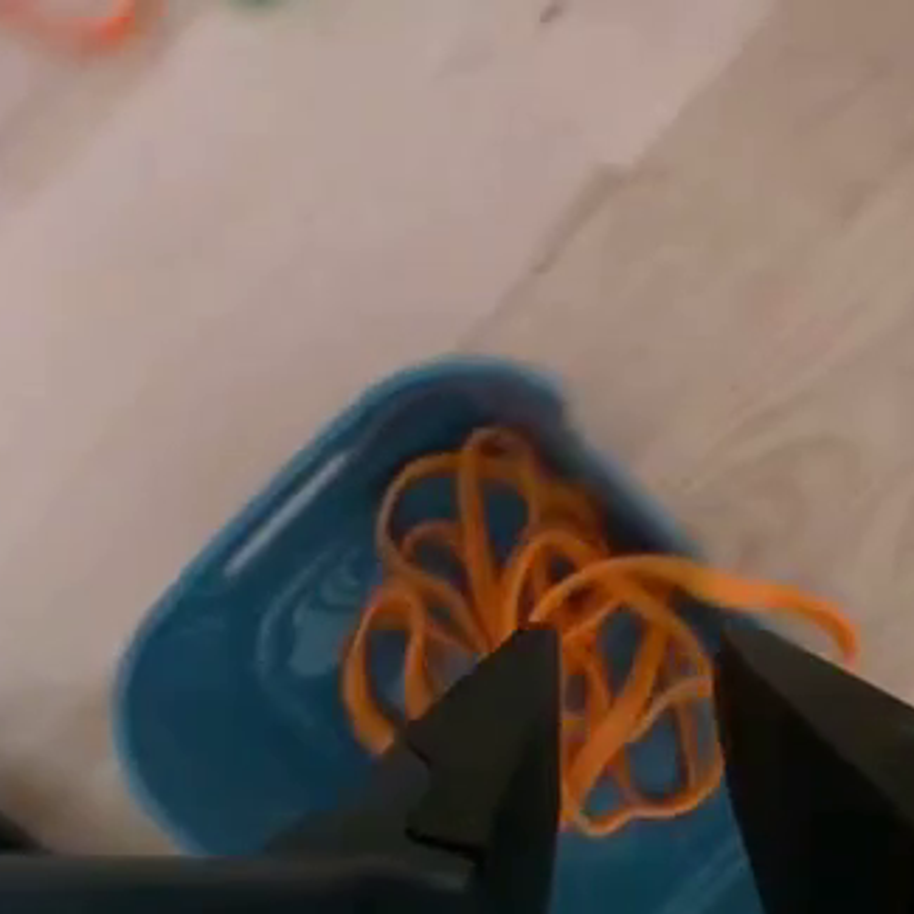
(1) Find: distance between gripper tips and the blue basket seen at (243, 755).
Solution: About 11.5 cm.
